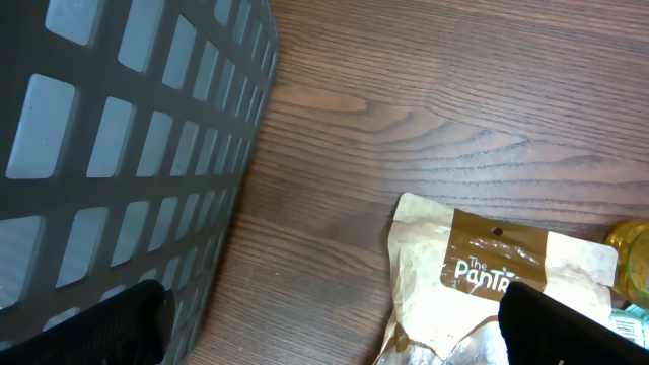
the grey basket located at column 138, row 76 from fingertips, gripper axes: Left by 6.4 centimetres, up by 5.6 centimetres, forward by 4.8 centimetres.
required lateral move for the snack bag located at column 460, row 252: Right.
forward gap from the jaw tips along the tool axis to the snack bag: 12.3 centimetres.
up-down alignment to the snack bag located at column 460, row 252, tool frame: Down by 7.9 centimetres.
